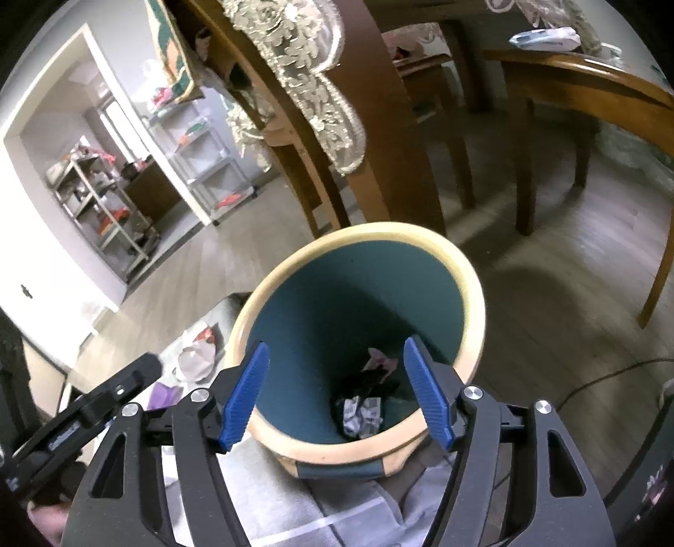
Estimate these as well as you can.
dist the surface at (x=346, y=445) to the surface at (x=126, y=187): 148.4 in
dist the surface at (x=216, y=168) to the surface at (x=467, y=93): 60.6 in
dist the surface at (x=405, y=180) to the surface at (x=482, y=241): 13.5 in
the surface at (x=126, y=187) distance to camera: 93.4 in
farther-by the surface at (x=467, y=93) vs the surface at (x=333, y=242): 28.2 in
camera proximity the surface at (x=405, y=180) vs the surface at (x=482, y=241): the surface at (x=405, y=180)
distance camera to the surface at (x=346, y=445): 5.8 in
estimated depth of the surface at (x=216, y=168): 53.3 in
